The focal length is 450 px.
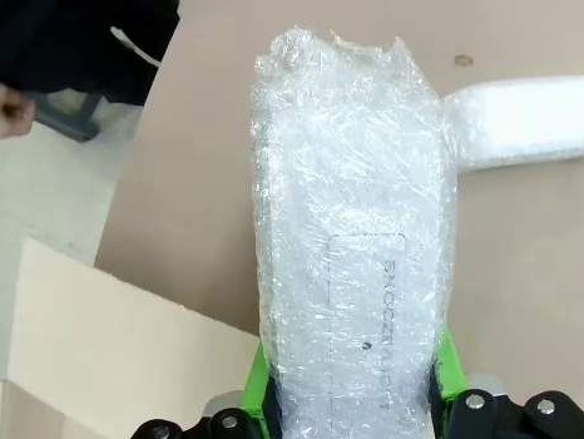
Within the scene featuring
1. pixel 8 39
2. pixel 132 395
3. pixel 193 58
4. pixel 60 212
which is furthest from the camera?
pixel 60 212

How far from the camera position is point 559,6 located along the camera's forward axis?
1.072ft

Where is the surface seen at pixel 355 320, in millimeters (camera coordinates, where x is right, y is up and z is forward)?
(16, -27, 116)

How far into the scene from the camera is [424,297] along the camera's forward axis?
115 mm

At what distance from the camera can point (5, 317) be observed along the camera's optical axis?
1.401 meters

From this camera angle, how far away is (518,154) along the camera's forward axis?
0.269m

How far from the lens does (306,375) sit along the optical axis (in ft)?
0.397

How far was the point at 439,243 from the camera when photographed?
0.112 metres

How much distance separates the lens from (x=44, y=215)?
1356 millimetres

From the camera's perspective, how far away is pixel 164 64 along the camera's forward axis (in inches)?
14.66

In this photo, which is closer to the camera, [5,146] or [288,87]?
[288,87]

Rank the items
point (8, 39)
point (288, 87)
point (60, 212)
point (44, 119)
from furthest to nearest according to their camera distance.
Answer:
point (60, 212) > point (44, 119) > point (8, 39) > point (288, 87)

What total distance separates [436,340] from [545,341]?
0.296 metres

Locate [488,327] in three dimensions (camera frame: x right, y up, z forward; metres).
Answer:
(0.164, -0.092, 0.348)

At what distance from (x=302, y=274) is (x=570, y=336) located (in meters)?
0.344

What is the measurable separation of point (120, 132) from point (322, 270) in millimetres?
1346

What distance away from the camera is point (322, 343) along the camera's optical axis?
118 mm

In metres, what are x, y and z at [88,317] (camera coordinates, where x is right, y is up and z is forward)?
(-0.134, -0.063, 0.272)

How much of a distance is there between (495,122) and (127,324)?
26.7cm

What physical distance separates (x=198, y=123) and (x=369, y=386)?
29.7cm

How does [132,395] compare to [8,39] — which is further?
[8,39]

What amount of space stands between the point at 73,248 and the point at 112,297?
1.237 metres

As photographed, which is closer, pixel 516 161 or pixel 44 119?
pixel 516 161
